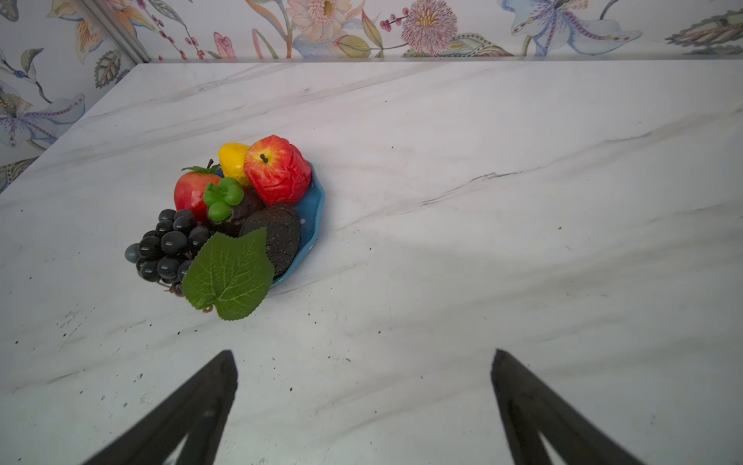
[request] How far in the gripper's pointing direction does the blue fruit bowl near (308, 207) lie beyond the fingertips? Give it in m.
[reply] 0.227 m
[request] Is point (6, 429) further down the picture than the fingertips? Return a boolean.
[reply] true
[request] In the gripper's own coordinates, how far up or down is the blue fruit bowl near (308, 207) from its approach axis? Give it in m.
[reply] 0.037 m down
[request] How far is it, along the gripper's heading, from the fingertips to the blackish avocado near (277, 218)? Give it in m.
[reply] 0.167 m
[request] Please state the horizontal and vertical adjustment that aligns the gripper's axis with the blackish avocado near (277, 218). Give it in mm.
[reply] 86 mm left; 22 mm down
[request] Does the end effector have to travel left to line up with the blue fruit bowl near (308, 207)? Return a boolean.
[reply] true
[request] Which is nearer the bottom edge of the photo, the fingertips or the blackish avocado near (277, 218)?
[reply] the fingertips
